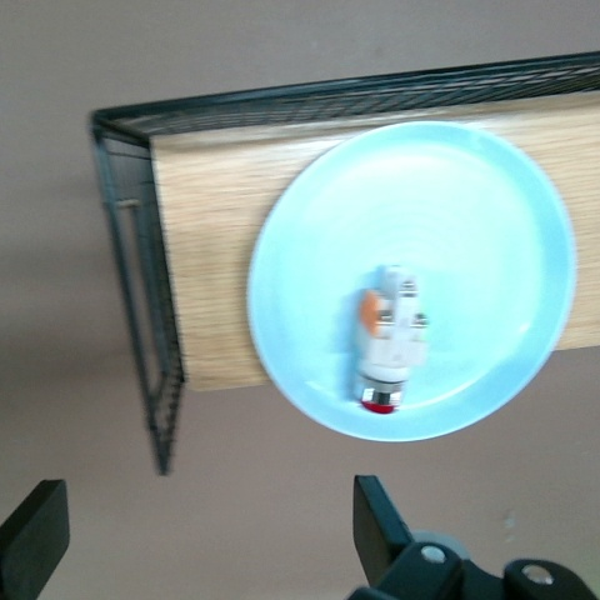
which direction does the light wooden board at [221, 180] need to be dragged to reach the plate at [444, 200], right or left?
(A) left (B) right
B
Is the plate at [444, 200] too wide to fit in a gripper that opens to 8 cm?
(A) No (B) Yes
B
